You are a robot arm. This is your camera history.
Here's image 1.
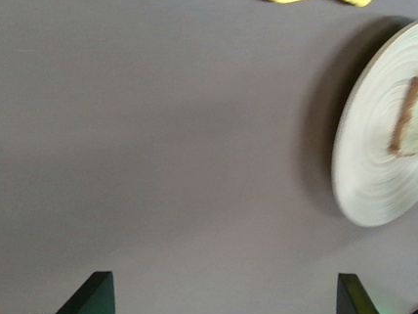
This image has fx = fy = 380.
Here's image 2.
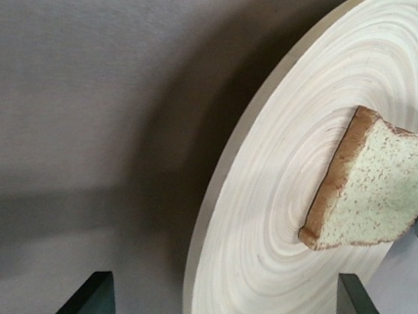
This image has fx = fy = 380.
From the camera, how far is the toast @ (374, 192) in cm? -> ~30.3 cm.
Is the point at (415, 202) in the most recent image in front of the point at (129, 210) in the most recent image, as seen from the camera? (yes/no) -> No.
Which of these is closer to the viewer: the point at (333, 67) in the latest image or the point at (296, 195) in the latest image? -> The point at (333, 67) in the latest image.
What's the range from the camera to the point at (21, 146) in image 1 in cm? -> ~30.6 cm.
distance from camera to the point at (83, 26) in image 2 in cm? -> ~14.7 cm.
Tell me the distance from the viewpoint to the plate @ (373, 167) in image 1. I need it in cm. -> ~52.8 cm.
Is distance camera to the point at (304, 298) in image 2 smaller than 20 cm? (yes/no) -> No.
